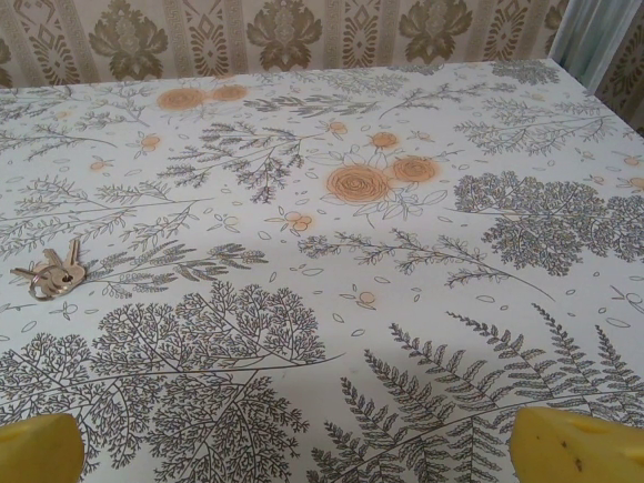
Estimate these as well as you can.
Prompt: How far do I need to slide sideways to line up with the keys near 53,274?
Response: 12.6 cm to the left or so.

Prompt: How far forward until the jaws are level with the keys near 53,274?
Response: Around 13.5 cm forward.

